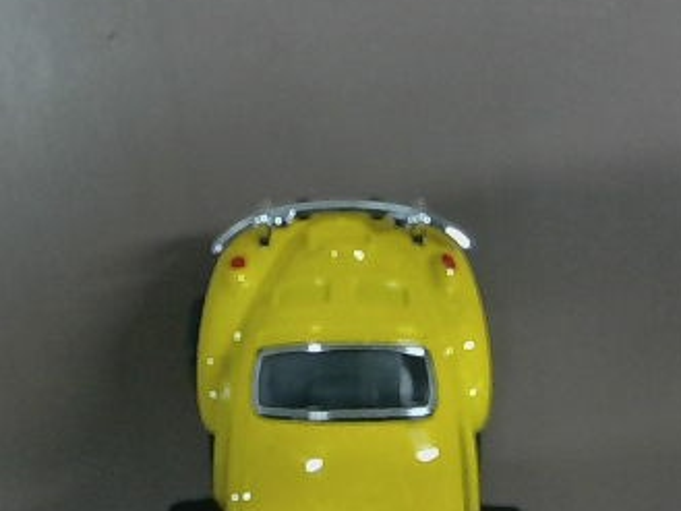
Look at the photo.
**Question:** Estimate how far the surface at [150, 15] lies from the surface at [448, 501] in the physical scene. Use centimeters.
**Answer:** 9.9 cm

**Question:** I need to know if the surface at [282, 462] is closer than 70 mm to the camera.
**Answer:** nope

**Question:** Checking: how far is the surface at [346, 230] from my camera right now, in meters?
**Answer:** 0.151 m

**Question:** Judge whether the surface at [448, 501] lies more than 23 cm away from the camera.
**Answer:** nope

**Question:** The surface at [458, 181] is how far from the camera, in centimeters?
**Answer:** 18.0 cm

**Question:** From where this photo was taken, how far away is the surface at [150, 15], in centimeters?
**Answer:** 17.2 cm

